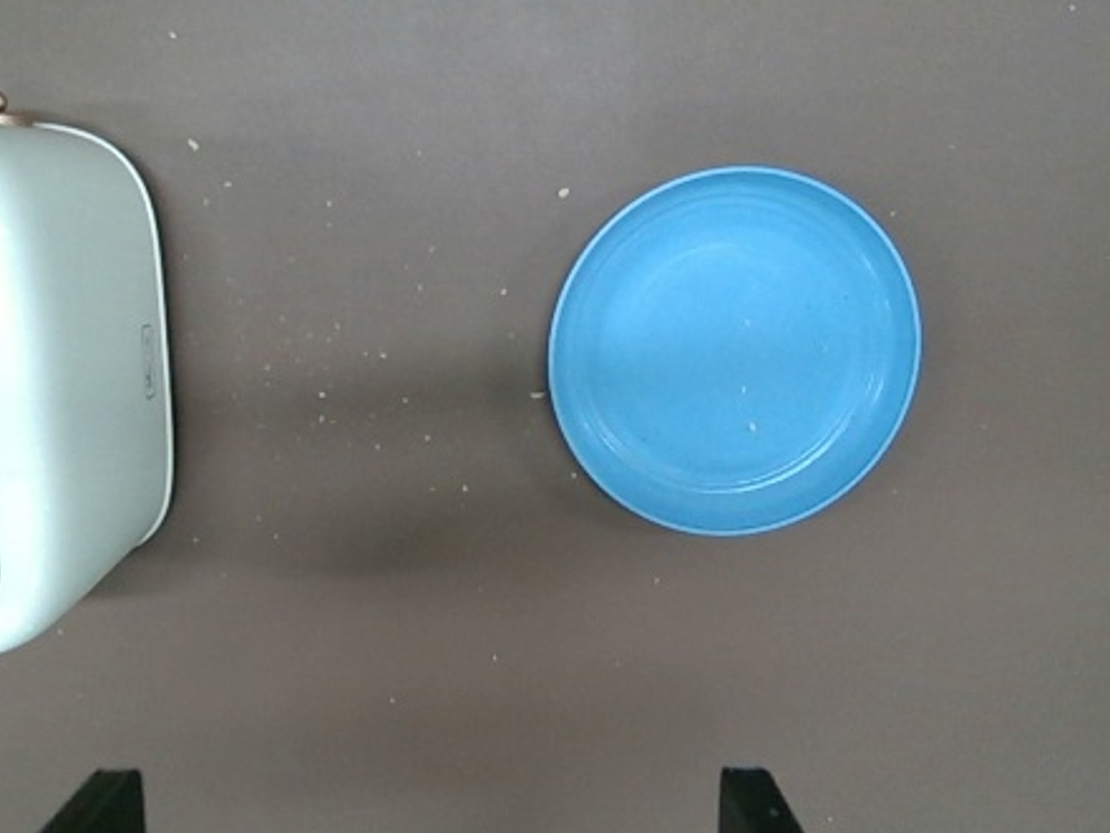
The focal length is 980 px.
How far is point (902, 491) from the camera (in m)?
0.56
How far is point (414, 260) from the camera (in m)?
0.53
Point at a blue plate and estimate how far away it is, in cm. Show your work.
Position in the image: (733, 348)
Edge pixels: (547, 351), (922, 351)
Span in the image = 922 - 547 = 375 px
Physical span ~ 20.2 cm
Distance from the camera = focal length * physical span / span in the image = 980 * 20.2 / 375 = 52.8 cm
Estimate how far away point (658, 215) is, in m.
0.51
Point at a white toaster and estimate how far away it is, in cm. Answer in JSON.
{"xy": [64, 361], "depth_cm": 40.2}
